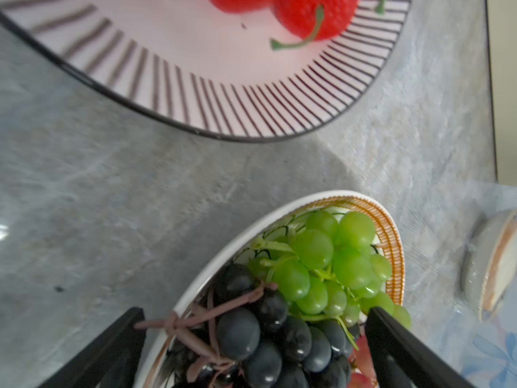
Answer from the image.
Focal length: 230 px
Prompt: lateral offset of the plate at column 185, row 61 from the gripper fingers? Use centimetres. A rough figure will do. Digits only. Positive means right.
Response: -3

Prompt: Tell me the up/down offset of the plate at column 185, row 61 relative to the end effector's line of sight in the wrist image. Use centimetres. A rough figure will do. Digits only. Count down as positive.
Response: -9

Prompt: What advance is still needed to bring the fingertips level with the plate at column 185, row 61? Use centimetres. A rough figure will do. Digits only.
Response: 4

